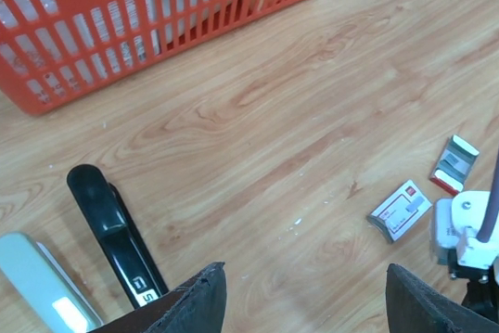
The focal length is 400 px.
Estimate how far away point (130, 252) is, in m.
0.325
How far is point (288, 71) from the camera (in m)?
0.476
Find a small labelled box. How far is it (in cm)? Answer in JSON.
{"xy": [403, 208], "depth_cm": 43.6}
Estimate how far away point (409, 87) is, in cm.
51.0
